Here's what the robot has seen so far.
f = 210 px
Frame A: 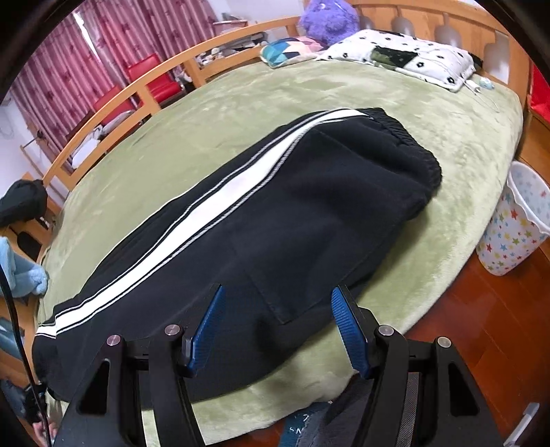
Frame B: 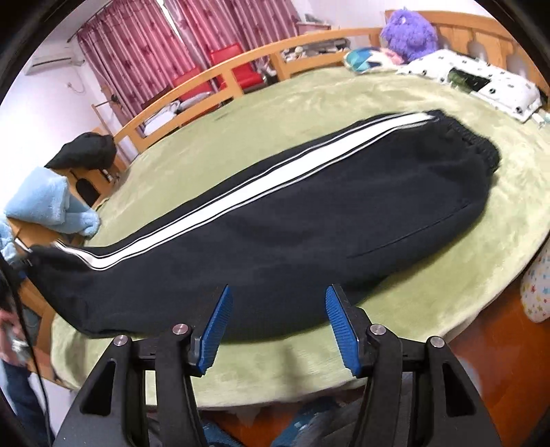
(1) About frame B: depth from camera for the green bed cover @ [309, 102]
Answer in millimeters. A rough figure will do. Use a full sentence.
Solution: The z-distance from the camera to the green bed cover @ [309, 102] is 585 mm.
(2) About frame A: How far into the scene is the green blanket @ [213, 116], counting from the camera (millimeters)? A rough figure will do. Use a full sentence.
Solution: From the lens, the green blanket @ [213, 116] is about 545 mm away.
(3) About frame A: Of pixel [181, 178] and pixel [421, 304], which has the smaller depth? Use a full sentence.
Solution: Comparing pixel [181, 178] with pixel [421, 304], the nearer to the camera is pixel [421, 304].
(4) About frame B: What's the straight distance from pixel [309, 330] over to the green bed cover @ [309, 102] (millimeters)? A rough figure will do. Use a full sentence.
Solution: The distance from pixel [309, 330] to the green bed cover @ [309, 102] is 658 mm.
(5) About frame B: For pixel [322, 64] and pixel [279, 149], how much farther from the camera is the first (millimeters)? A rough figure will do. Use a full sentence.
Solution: Seen from the camera, pixel [322, 64] lies further off than pixel [279, 149] by about 475 mm.
